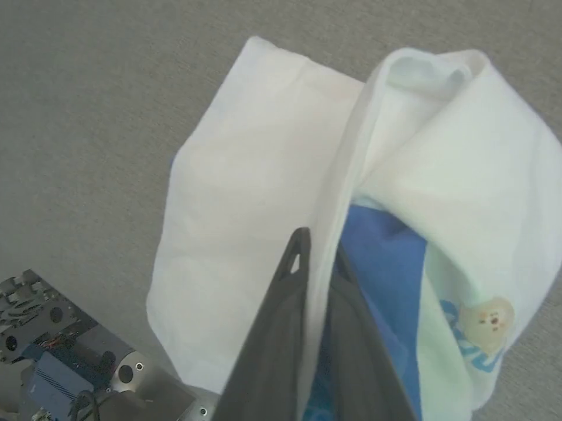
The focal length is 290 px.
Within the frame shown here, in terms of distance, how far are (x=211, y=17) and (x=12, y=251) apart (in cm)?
24.2

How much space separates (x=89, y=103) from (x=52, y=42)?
0.067m

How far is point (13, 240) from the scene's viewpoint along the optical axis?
243mm

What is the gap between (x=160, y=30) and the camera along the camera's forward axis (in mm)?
217

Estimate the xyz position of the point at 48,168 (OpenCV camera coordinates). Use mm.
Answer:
(-178, -33, 231)

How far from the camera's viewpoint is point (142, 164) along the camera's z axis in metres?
0.217

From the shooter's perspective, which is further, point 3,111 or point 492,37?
point 3,111

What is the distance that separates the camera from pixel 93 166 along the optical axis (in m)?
0.224

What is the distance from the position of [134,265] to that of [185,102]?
12.0cm

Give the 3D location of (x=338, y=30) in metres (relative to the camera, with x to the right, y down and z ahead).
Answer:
(0.037, -0.116, 0.183)

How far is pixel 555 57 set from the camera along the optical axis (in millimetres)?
161

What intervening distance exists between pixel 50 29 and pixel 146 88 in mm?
108

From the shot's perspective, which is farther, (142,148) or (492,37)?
(142,148)

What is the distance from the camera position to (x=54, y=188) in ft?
0.754

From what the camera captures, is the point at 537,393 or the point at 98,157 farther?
the point at 98,157

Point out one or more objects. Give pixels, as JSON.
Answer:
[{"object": "T-shirt", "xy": [233, 193]}, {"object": "blue sleeve", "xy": [386, 264]}]

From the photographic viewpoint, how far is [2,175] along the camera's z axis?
0.241 m

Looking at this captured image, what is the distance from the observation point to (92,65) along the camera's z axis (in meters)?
0.227
